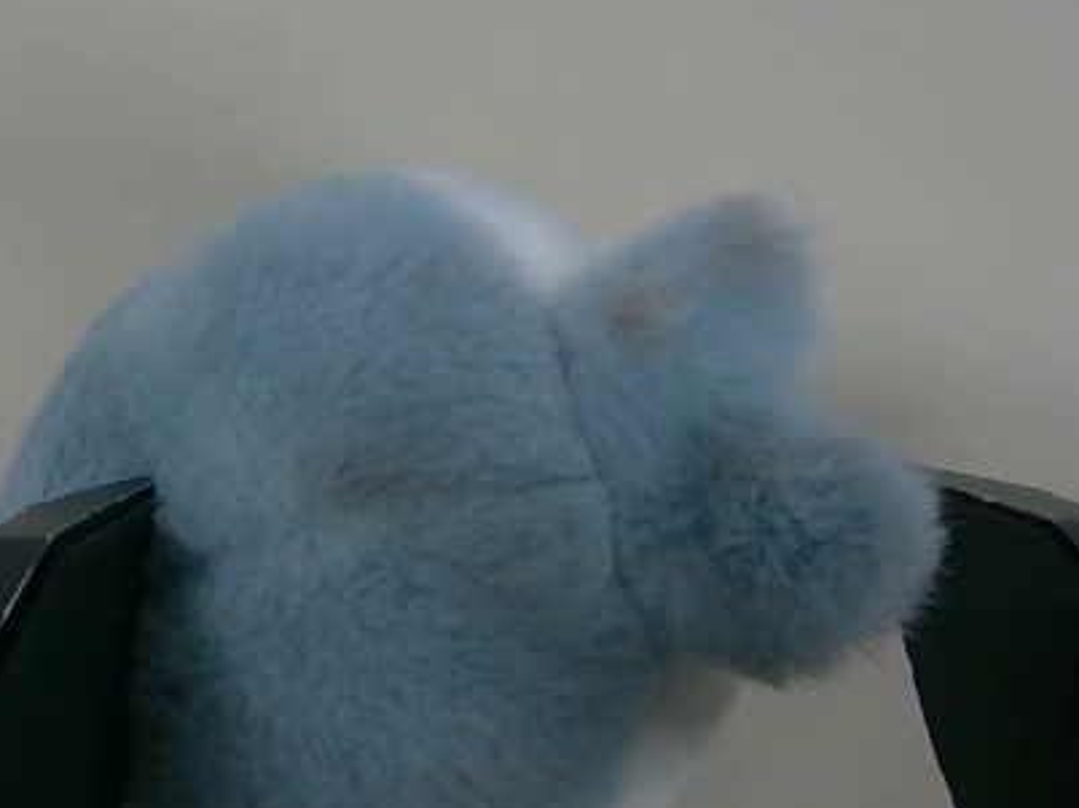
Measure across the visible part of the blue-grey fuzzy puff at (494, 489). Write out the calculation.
Actual size ≈ 6.6 cm
Edges: (133, 731), (809, 280)
Apparent size = √((809 − 133)² + (731 − 280)²) = 813 px
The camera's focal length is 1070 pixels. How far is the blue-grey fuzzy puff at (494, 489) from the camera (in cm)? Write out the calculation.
Distance from the camera = focal length × actual size ÷ apparent size = 1070 × 6.6 ÷ 813 = 8.7 cm
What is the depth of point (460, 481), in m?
0.083
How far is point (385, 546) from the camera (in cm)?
8.4
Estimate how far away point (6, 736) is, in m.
0.066
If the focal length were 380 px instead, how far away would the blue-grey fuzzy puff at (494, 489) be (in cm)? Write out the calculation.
Distance from the camera = focal length × actual size ÷ apparent size = 380 × 6.6 ÷ 813 = 3.1 cm
